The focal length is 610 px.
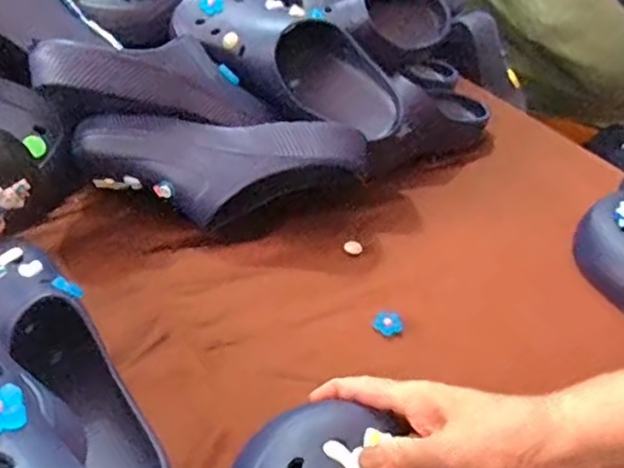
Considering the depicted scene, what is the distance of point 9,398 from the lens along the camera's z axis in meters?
0.22

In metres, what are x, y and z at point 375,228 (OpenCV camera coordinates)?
(0.065, -0.006, 0.665)

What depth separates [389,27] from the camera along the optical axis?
31.61 inches

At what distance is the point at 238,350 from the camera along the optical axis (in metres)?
0.50

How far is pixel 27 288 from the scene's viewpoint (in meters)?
0.46

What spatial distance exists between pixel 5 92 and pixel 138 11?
189 millimetres

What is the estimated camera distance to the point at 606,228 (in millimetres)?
652

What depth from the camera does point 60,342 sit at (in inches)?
17.67

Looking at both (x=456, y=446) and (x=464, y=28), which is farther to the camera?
(x=464, y=28)

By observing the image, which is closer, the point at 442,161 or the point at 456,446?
the point at 456,446

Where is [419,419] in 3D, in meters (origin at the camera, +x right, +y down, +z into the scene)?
(0.063, 0.110, 0.371)

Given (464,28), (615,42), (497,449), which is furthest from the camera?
(615,42)

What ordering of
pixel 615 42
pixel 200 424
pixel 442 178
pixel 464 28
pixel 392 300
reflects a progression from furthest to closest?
1. pixel 615 42
2. pixel 464 28
3. pixel 442 178
4. pixel 392 300
5. pixel 200 424

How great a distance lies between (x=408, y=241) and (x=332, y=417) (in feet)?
1.00

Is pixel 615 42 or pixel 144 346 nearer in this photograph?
pixel 144 346

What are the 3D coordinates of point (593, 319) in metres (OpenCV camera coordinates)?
(0.293, 0.091, 0.685)

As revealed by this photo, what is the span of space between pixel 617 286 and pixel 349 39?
1.172ft

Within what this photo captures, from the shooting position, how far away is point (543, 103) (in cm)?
135.5

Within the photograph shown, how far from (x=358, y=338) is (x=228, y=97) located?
10.57 inches

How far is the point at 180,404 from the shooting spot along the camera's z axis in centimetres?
46.7

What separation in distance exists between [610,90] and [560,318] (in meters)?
0.71

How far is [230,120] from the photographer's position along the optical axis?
60.8 centimetres

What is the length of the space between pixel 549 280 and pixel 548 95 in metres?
0.74
